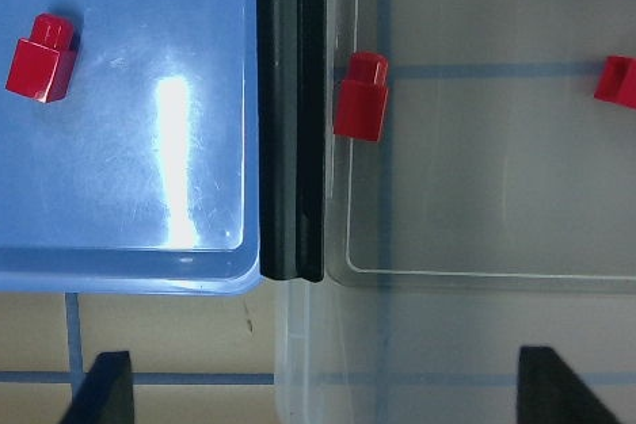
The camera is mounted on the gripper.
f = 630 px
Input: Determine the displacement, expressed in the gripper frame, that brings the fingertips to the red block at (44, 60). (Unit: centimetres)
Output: 16.7 cm left; 7.9 cm up; 27.0 cm forward
